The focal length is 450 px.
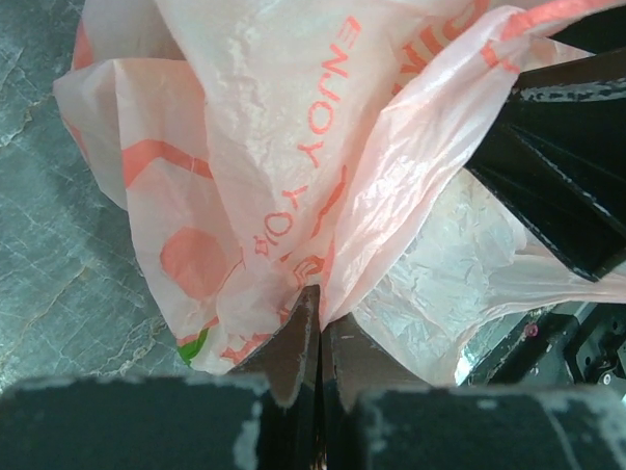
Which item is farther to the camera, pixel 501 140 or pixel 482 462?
pixel 501 140

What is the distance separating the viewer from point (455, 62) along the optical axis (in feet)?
0.337

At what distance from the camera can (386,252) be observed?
10.9cm

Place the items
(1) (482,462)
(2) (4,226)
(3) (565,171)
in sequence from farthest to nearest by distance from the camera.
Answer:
(2) (4,226)
(3) (565,171)
(1) (482,462)

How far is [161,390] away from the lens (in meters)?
0.033

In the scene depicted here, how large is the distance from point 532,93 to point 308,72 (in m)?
0.057

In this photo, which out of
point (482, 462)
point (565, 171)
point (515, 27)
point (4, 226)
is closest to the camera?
point (482, 462)

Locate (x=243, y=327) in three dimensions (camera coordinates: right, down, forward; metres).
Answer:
(-0.020, 0.027, 0.133)

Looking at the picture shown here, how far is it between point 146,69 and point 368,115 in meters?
0.068

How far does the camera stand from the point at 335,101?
108 millimetres

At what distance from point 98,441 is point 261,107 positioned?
0.292ft

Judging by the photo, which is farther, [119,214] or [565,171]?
[119,214]

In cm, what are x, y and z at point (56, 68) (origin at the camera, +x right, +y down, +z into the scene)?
(-9.6, -6.2, 17.2)

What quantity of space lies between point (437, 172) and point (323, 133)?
29 millimetres

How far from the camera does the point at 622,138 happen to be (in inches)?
4.30

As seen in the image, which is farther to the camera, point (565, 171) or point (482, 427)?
point (565, 171)

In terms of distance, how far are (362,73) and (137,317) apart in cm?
13.5

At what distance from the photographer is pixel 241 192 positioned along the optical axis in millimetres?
114

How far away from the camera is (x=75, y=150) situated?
175 mm

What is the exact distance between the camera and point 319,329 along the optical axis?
0.107 meters

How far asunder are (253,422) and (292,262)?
0.285 ft

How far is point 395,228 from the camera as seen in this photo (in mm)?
108

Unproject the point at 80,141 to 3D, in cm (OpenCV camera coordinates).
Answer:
(-8.5, -3.4, 16.7)
